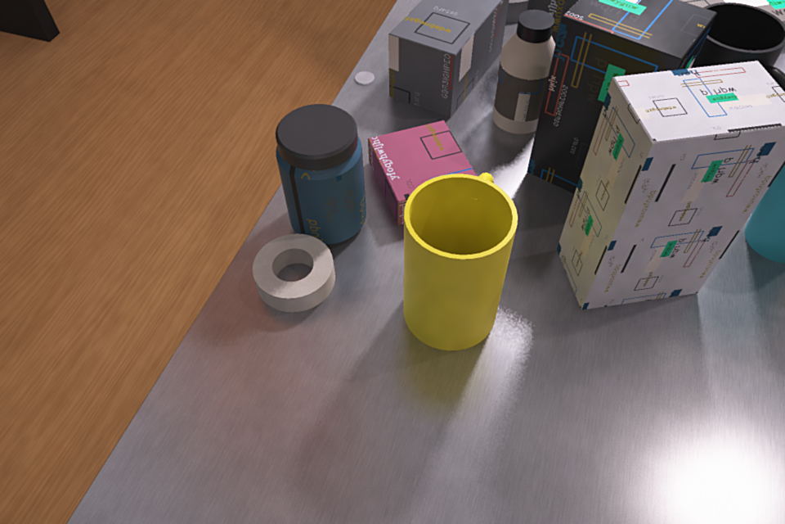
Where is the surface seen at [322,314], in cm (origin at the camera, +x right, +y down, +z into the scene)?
(-5.3, 4.0, 47.1)

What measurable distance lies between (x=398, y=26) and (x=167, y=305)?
1.004m

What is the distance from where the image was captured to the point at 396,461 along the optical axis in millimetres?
403

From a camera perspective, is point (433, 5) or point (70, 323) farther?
point (70, 323)

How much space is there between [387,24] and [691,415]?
0.513 m

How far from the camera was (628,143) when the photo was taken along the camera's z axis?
0.364 m

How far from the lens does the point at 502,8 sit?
0.614 metres

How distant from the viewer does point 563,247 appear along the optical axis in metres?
0.489

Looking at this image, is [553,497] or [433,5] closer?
[553,497]

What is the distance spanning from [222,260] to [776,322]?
3.966 ft

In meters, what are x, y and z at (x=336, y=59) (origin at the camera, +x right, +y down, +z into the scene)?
(-0.174, -0.630, 1.928)

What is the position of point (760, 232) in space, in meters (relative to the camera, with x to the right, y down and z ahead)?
(0.291, -0.023, 0.491)

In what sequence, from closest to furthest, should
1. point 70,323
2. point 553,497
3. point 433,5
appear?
point 553,497, point 433,5, point 70,323

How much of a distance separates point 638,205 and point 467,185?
10.7 centimetres

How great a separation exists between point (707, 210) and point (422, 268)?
0.610 ft

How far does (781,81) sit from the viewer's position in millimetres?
498

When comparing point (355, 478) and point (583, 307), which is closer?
point (355, 478)

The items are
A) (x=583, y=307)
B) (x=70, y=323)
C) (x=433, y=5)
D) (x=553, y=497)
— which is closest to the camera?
(x=553, y=497)

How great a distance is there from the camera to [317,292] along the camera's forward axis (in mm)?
465

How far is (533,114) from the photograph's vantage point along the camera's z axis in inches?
22.59

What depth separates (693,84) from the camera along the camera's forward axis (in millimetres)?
366

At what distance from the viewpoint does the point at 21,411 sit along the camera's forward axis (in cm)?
123.5

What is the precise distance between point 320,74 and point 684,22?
5.139 feet
